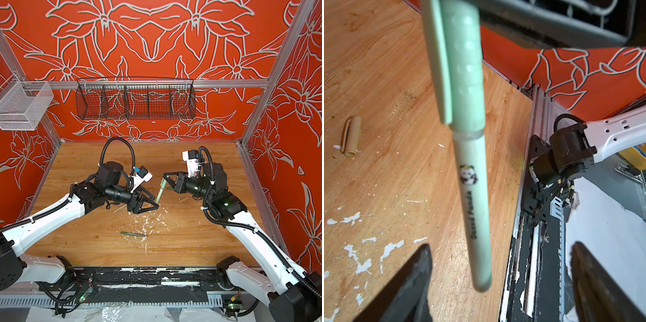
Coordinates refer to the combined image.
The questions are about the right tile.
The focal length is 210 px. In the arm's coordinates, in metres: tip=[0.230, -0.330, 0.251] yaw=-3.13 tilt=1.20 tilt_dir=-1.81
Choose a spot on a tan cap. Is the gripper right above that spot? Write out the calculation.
Tan cap: pixel (351, 139)
Where the gripper would land: (493, 256)
Error right in the image ≈ -0.106 m
Error up in the image ≈ 0.159 m
Image right, in the arm's axes = (cos(yaw), sin(yaw)) = (cos(-3.13), sin(-3.13)) = (-1.000, -0.012)
Image up, in the arm's axes = (-sin(yaw), cos(yaw)) = (0.012, -1.000)
Move = error right · image right + error up · image up = -0.106 · (-1.000, -0.012) + 0.159 · (0.012, -1.000) = (0.108, -0.158) m
Target = tip + move = (0.230, -0.330) + (0.108, -0.158) = (0.338, -0.488) m
Distance to move = √(0.108² + (-0.158)²) = 0.191 m
Lined up (within 0.02 m)? 0.191 ≥ 0.02, so no
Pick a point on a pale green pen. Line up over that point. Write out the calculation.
Pale green pen: pixel (471, 196)
Where the gripper would land: (493, 256)
Error right in the image ≈ -0.024 m
Error up in the image ≈ 0.013 m
Image right, in the arm's axes = (cos(yaw), sin(yaw)) = (cos(-3.13), sin(-3.13)) = (-1.000, -0.012)
Image up, in the arm's axes = (-sin(yaw), cos(yaw)) = (0.012, -1.000)
Move = error right · image right + error up · image up = -0.024 · (-1.000, -0.012) + 0.013 · (0.012, -1.000) = (0.024, -0.013) m
Target = tip + move = (0.230, -0.330) + (0.024, -0.013) = (0.254, -0.343) m
Distance to move = √(0.024² + (-0.013)²) = 0.027 m
Lined up to begin with (within 0.02 m)? 0.027 ≥ 0.02, so no
